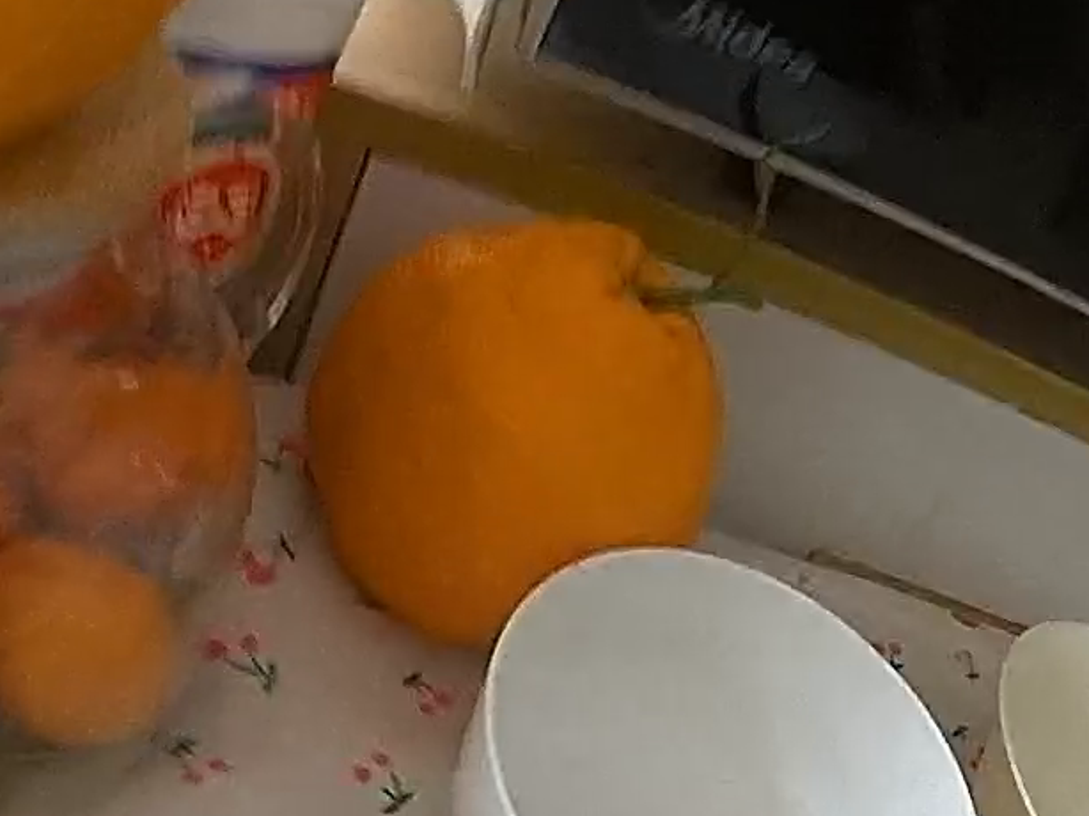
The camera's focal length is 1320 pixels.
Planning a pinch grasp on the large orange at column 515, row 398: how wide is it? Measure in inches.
3.4 inches

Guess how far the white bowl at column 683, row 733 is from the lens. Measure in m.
0.258 metres

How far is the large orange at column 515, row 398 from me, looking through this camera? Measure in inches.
9.6 inches

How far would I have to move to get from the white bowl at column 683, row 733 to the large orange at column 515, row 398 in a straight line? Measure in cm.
7.5 centimetres

